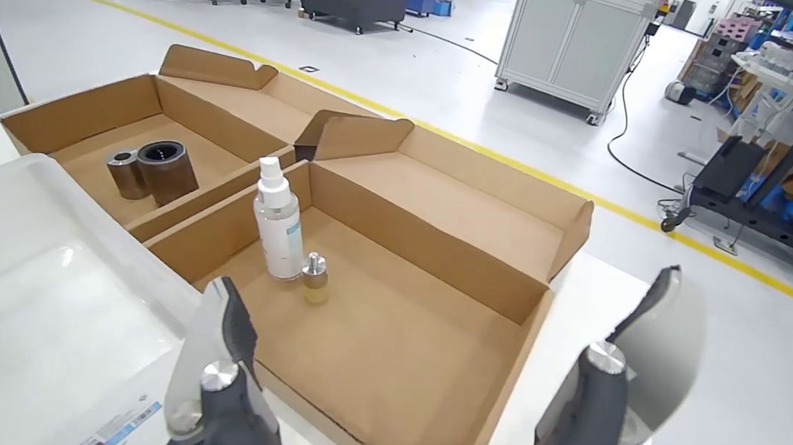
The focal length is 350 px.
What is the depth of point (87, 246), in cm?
36.2
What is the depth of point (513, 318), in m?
0.383
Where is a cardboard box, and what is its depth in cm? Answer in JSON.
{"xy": [442, 245], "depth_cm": 38.6}
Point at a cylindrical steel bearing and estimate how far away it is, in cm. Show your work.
Position in the image: (169, 176)
Endpoints: (144, 179), (189, 161)
Size in pixels = sqrt((189 - 144)^2 + (179 - 161)^2) = 48 px
Physical size ≈ 5.1 cm
Distance = focal length * physical size / size in pixels = 350 * 5.1 / 48 = 37.2 cm
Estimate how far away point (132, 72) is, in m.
1.946
